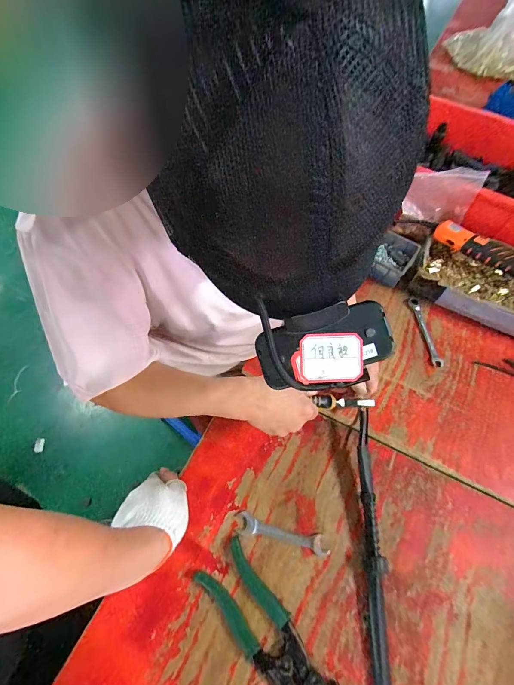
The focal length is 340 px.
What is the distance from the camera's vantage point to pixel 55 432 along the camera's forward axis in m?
1.339

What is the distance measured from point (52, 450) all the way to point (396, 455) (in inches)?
50.77

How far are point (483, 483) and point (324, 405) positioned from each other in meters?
0.285

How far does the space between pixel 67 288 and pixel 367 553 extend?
0.514 metres

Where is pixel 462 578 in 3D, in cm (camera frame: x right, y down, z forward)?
(28.4, 32.6, 46.5)

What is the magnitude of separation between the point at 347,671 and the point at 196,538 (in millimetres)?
243

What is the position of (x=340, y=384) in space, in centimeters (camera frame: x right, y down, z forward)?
(6.7, 3.4, 27.3)

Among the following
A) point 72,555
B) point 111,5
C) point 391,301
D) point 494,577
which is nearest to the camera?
point 72,555

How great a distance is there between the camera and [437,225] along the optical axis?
2.306ft

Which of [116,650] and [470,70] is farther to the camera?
[470,70]

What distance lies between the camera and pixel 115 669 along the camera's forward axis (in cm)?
41.4

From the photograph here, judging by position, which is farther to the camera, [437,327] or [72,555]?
[437,327]

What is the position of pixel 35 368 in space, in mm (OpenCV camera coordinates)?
(-955, 112, 1449)

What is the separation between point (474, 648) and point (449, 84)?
1.431 meters

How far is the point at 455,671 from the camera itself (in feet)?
1.371

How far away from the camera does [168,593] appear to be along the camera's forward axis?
1.497 ft

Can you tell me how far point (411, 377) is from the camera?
625mm

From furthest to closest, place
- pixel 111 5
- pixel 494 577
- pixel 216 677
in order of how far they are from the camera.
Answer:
1. pixel 111 5
2. pixel 494 577
3. pixel 216 677

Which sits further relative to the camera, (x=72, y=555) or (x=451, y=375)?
(x=451, y=375)

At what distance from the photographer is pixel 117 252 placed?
0.349 meters

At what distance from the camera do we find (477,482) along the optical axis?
21.02 inches

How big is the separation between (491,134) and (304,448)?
2.684ft

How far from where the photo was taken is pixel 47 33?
4.506ft
